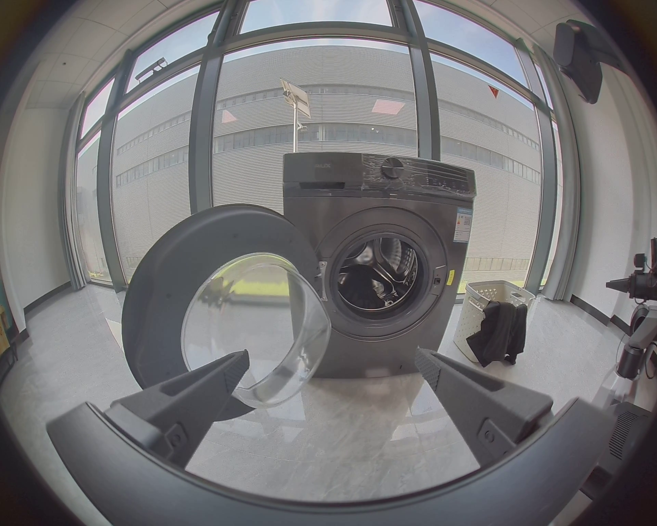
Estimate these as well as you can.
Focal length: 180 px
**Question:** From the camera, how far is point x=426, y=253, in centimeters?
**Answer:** approx. 51.5 centimeters

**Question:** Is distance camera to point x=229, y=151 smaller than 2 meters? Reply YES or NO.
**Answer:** YES

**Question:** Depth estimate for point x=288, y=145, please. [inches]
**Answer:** approx. 38.7 inches

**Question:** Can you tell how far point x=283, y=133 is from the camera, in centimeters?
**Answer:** approx. 95.9 centimeters

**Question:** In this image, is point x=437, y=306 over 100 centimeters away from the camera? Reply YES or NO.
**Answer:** NO

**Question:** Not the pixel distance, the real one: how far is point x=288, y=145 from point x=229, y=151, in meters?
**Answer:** approx. 0.419 meters

